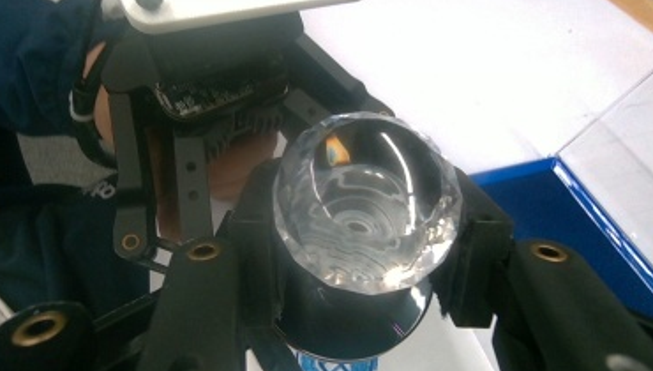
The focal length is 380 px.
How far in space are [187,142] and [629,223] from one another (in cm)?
28.0

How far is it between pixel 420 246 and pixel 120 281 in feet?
0.78

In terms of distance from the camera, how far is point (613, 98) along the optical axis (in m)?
0.33

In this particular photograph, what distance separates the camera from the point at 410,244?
79mm

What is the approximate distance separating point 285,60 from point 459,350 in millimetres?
169

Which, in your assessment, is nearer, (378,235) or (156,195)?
(378,235)

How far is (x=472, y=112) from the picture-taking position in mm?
313

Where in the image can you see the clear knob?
(366, 200)

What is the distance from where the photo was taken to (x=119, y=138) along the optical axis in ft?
0.42

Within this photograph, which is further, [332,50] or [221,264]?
[332,50]

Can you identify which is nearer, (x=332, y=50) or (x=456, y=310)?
(x=456, y=310)

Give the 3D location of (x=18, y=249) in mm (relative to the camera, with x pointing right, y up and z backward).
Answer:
(-209, -44, -256)

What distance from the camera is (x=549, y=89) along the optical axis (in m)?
0.33

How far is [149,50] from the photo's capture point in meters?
0.13

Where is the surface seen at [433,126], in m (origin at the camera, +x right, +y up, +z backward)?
(0.084, 0.047, -0.301)

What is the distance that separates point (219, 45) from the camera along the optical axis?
0.426ft

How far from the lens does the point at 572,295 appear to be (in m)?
0.06
